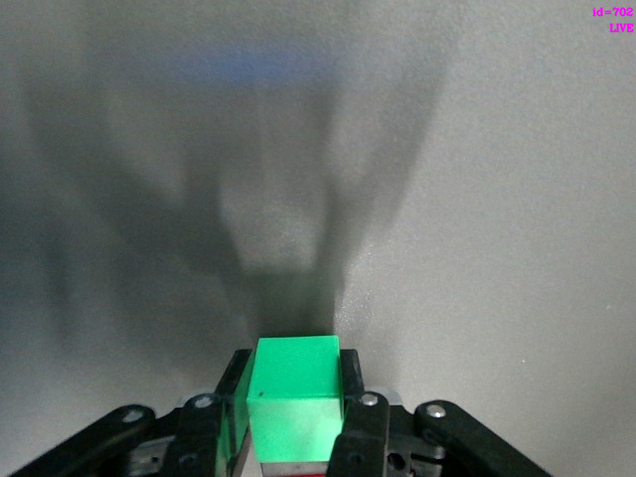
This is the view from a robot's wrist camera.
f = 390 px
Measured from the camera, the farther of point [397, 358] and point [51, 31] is point [397, 358].
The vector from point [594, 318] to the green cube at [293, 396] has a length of 161 millimeters.
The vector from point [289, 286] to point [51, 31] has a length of 128 millimeters.
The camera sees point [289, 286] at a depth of 178 millimeters.
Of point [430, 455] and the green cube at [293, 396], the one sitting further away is the green cube at [293, 396].
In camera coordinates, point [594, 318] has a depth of 194 millimeters.
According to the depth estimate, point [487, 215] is 164 millimeters from the camera.
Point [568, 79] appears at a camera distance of 139 millimeters.
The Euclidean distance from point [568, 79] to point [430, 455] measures 137 millimeters.
